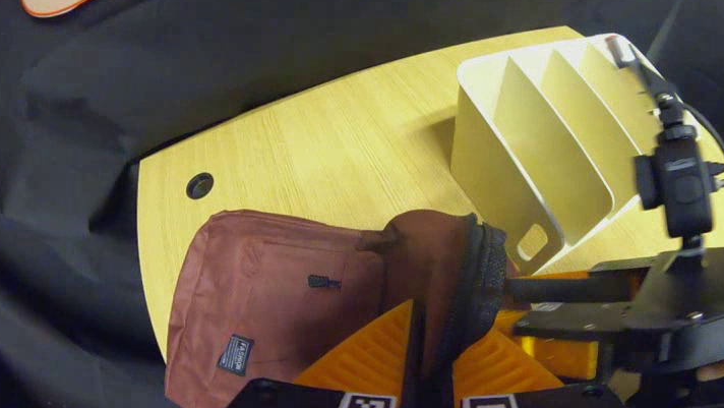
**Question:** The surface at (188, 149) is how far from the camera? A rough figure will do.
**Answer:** The distance between the lens and the surface at (188, 149) is 57 cm.

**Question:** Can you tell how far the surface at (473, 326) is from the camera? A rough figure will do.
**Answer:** Measured from the camera, the surface at (473, 326) is 11 cm away.

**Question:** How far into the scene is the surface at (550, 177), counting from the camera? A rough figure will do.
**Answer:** In camera coordinates, the surface at (550, 177) has a depth of 36 cm.

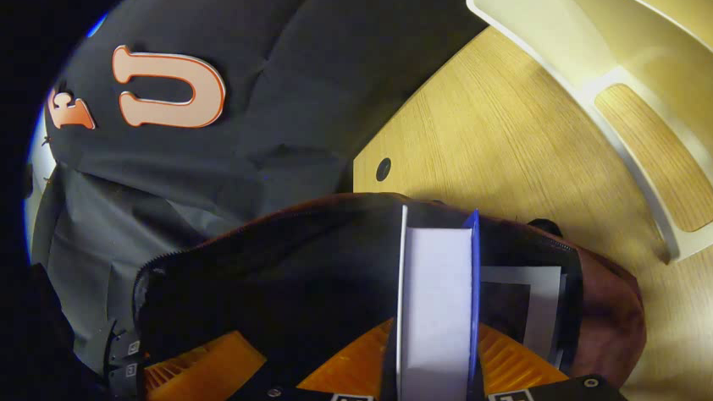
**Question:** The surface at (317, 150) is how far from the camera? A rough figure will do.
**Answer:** The distance between the lens and the surface at (317, 150) is 68 cm.

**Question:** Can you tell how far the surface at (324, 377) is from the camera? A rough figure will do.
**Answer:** Measured from the camera, the surface at (324, 377) is 9 cm away.

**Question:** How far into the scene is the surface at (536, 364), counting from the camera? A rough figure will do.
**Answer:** In camera coordinates, the surface at (536, 364) has a depth of 7 cm.

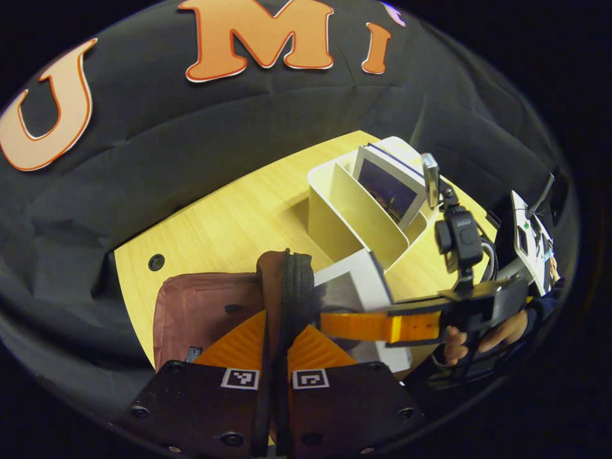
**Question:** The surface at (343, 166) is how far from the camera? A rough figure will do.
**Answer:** The distance between the lens and the surface at (343, 166) is 43 cm.

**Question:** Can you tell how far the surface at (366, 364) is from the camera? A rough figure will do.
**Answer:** Measured from the camera, the surface at (366, 364) is 7 cm away.

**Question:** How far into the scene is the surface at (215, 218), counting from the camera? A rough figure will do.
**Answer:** In camera coordinates, the surface at (215, 218) has a depth of 53 cm.

